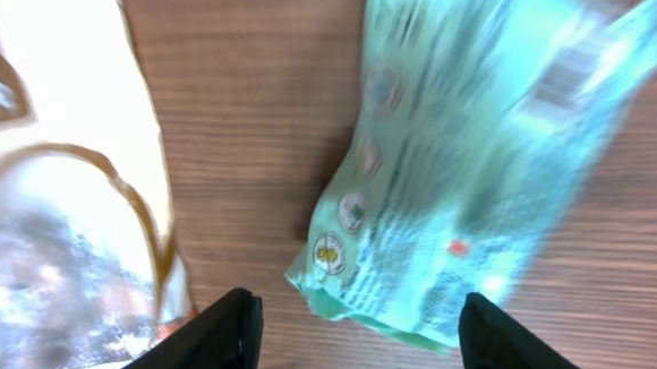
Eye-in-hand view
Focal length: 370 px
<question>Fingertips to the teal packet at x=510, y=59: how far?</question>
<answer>Something like 7.8cm.</answer>
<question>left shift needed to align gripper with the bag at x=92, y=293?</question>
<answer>yes</answer>
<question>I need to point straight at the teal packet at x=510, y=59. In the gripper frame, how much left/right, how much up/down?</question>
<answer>Move 4.2cm to the right and 5.8cm up.</answer>
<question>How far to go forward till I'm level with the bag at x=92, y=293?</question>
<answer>About 4.6cm, forward only.</answer>
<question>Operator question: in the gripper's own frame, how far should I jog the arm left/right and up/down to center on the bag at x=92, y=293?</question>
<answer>Shift 11.1cm to the left and 3.9cm down.</answer>
